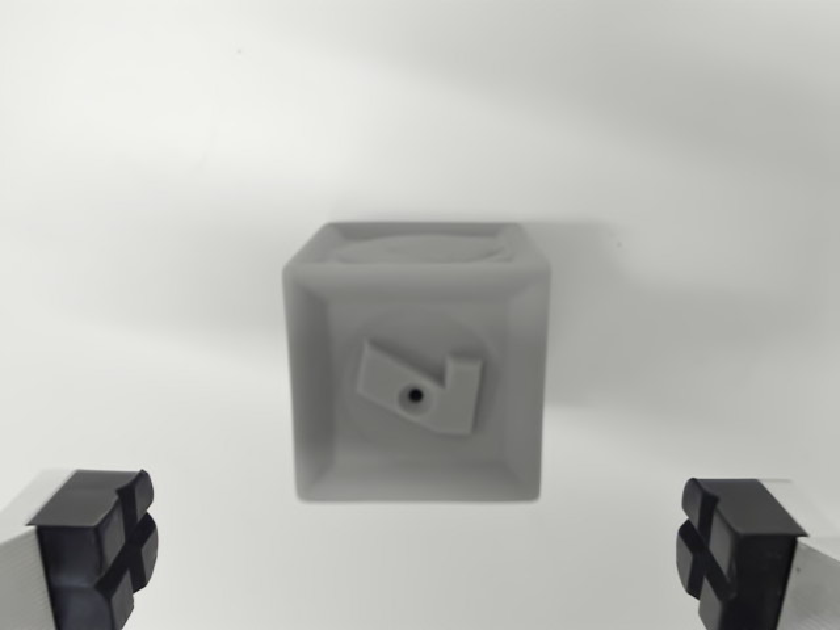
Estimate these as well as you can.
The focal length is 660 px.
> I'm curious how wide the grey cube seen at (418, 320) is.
About 54mm.
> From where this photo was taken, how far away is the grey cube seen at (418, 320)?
About 139mm.
